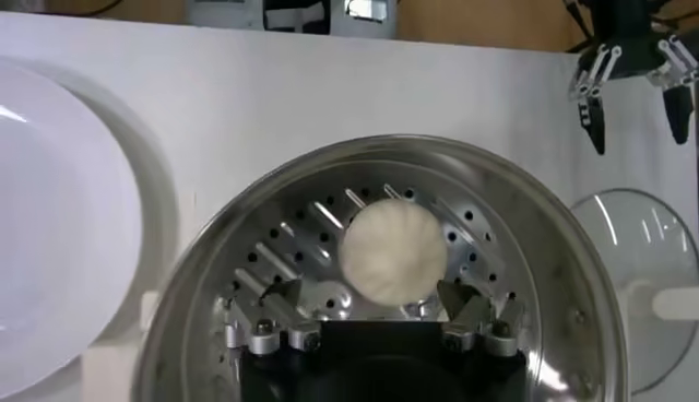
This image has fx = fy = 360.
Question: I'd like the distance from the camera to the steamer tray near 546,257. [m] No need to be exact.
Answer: That's 0.27 meters.

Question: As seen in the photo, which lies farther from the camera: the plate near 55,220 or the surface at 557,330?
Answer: The plate near 55,220 is more distant.

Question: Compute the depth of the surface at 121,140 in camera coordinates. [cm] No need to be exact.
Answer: It's about 37 centimeters away.

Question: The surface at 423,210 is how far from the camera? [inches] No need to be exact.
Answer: 10 inches, roughly.

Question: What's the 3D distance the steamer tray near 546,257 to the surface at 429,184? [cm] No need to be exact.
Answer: I'd say 10 centimeters.

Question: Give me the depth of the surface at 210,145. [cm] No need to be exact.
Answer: The camera is 39 centimeters from the surface at 210,145.

